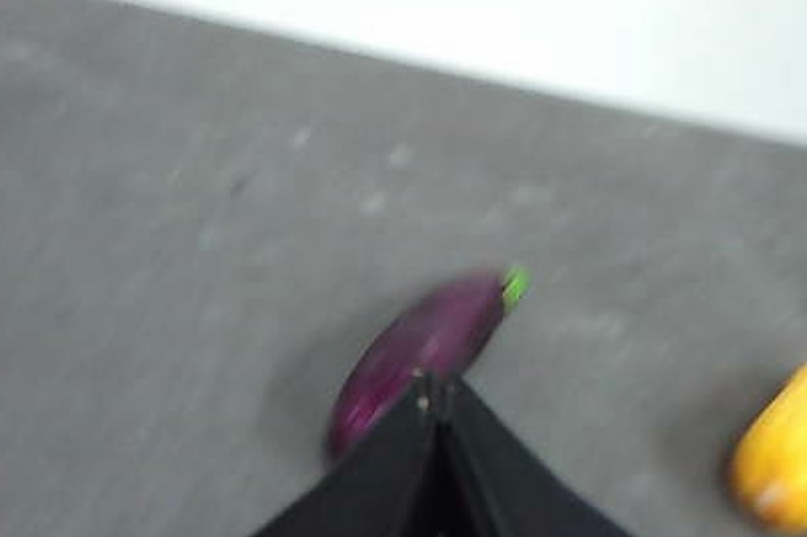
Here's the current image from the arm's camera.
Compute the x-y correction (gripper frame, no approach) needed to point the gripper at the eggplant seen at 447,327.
right: 0.2 inches, then down: 3.9 inches
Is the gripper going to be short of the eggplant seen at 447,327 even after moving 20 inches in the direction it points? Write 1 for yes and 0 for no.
0
